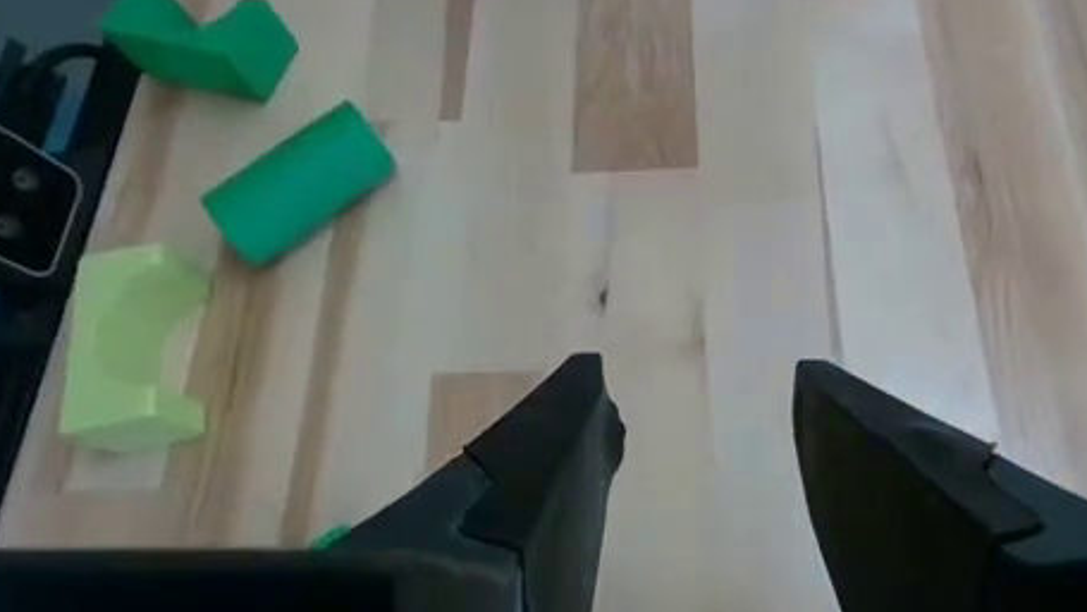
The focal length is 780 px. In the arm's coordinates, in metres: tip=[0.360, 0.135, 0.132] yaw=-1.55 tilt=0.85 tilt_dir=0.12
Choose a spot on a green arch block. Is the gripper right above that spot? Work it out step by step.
Green arch block: at (144, 288)
Where the gripper would land: (722, 533)
Error right in the image ≈ -0.184 m
Error up in the image ≈ 0.074 m
Image right, in the arm's axes = (cos(yaw), sin(yaw)) = (cos(-1.55), sin(-1.55)) = (0.021, -1.000)
Image up, in the arm's axes = (-sin(yaw), cos(yaw)) = (1.000, 0.021)
Move = error right × image right + error up × image up = -0.184 × (0.021, -1.000) + 0.074 × (1.000, 0.021) = (0.070, 0.186) m
New position = tip + move = (0.360, 0.135) + (0.070, 0.186) = (0.430, 0.321) m
Length of the move = √(0.070² + 0.186²) = 0.199 m
Lined up (within 0.02 m)? 0.199 ≥ 0.02, so no
